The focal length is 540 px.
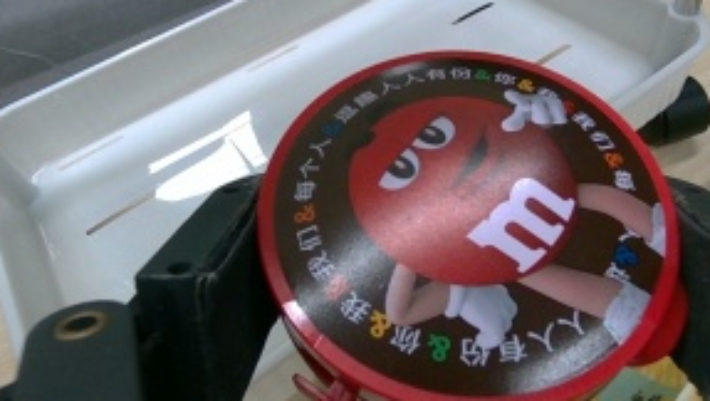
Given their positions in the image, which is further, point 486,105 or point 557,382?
point 486,105

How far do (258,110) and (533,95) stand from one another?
25.0cm

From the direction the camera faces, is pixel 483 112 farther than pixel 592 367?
Yes

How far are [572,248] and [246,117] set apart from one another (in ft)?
0.884

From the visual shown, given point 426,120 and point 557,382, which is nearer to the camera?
point 557,382

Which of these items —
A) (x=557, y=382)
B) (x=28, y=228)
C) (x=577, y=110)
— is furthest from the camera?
(x=28, y=228)

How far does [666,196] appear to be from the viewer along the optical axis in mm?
80

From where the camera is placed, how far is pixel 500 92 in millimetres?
93

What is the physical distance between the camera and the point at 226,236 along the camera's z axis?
0.080 m

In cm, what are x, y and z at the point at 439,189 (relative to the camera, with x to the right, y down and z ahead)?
(1.3, -0.2, 8.4)

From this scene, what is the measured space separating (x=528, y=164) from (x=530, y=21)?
27.3 cm

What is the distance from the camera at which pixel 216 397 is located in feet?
0.243

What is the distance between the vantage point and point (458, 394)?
0.223 feet

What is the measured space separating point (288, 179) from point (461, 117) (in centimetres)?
3.1

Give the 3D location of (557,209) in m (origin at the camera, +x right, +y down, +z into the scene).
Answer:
(0.031, 0.001, 0.080)

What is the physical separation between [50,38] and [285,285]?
2079mm

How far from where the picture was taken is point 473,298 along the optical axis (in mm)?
74

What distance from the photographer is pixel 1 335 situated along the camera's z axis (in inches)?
11.83

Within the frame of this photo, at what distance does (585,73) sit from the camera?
28.5 centimetres

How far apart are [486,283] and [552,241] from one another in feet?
0.041

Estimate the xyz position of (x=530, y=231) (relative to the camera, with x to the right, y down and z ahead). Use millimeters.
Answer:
(27, 5, 79)

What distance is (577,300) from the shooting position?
0.239 ft

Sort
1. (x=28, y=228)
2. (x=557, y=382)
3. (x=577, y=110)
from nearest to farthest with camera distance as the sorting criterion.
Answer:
1. (x=557, y=382)
2. (x=577, y=110)
3. (x=28, y=228)
